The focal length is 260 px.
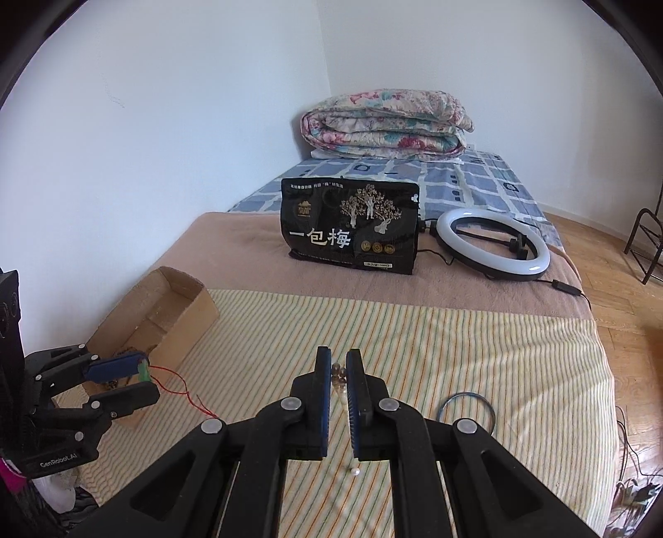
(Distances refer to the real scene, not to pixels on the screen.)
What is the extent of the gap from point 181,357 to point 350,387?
1.094ft

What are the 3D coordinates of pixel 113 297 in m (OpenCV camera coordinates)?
(-0.545, 0.023, 0.459)

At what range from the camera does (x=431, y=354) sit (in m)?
0.29

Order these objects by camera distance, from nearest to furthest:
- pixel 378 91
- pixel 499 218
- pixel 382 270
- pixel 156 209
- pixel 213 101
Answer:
1. pixel 382 270
2. pixel 499 218
3. pixel 156 209
4. pixel 213 101
5. pixel 378 91

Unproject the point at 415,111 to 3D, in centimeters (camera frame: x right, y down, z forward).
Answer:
(32.4, -69.7, 79.1)

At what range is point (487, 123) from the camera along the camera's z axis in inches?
40.51

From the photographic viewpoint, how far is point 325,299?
384mm

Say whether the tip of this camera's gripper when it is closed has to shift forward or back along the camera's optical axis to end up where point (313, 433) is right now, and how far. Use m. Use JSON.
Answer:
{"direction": "back", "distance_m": 0.059}

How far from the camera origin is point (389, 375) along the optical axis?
281 mm

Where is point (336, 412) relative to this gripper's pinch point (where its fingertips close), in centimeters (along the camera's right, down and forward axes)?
(0.2, 10.0, 12.7)

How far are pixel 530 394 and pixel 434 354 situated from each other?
0.14 m

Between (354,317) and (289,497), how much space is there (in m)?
0.25

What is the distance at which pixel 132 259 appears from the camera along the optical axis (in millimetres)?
501

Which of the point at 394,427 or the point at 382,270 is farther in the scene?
the point at 382,270

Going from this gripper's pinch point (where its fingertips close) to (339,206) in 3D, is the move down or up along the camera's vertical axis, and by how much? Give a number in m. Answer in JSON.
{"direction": "up", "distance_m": 0.169}

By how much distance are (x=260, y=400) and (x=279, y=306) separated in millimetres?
157

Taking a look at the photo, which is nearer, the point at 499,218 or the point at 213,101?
the point at 499,218

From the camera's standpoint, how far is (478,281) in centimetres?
37.8

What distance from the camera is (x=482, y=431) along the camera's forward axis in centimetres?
6.1

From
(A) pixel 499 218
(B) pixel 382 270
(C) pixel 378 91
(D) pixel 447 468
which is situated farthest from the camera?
(C) pixel 378 91

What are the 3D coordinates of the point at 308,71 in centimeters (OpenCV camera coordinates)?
(-13.3, -114.2, 98.0)

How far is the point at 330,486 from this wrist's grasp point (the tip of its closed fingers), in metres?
0.17

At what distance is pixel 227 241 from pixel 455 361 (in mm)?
538

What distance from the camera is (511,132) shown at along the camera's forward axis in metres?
0.99

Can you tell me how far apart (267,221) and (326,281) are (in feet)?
0.94

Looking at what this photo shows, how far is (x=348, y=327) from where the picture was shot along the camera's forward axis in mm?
344

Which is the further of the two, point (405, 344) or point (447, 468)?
point (405, 344)
